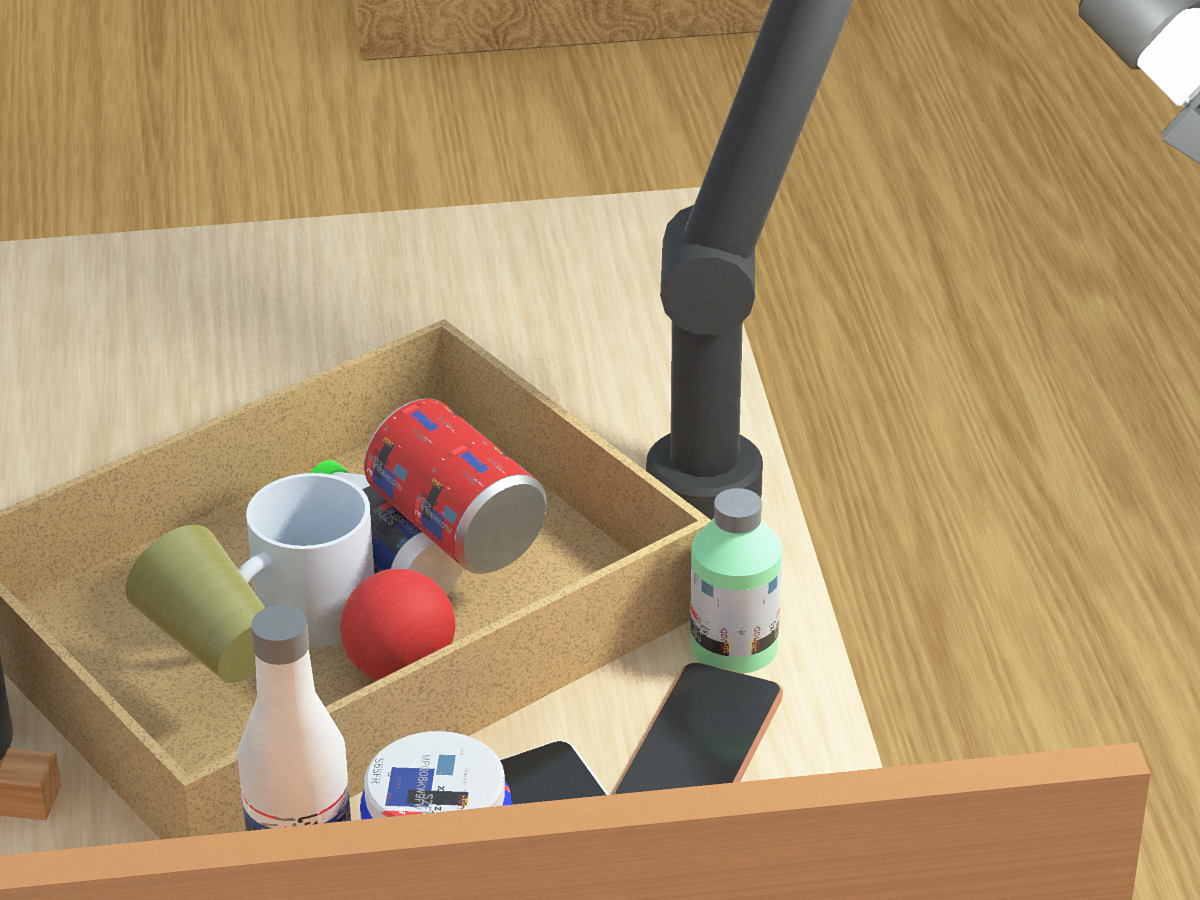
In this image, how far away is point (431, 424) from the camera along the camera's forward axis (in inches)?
74.18

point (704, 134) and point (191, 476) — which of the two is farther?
point (704, 134)

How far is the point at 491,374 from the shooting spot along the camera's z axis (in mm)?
2027

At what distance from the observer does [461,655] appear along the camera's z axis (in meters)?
1.781

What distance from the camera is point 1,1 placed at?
12.829ft

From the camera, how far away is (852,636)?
111.77 inches

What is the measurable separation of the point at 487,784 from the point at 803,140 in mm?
2097

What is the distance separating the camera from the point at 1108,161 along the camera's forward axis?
11.668 ft

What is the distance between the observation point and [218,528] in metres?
1.990

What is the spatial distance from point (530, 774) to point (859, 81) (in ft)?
6.842

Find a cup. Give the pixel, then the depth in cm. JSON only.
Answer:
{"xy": [198, 600], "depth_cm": 178.0}

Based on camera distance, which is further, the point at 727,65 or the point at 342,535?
the point at 727,65

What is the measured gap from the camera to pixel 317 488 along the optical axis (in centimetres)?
190.7

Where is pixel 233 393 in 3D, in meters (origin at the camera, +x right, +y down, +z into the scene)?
(-0.270, -0.042, 2.124)

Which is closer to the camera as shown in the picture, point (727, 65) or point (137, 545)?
point (137, 545)

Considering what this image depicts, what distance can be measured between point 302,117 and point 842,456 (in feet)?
3.152

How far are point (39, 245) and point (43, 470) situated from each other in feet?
0.983

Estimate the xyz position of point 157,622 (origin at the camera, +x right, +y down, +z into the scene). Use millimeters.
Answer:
(-276, 108, 1803)

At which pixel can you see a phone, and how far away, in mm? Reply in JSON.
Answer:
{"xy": [703, 731], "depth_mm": 1813}
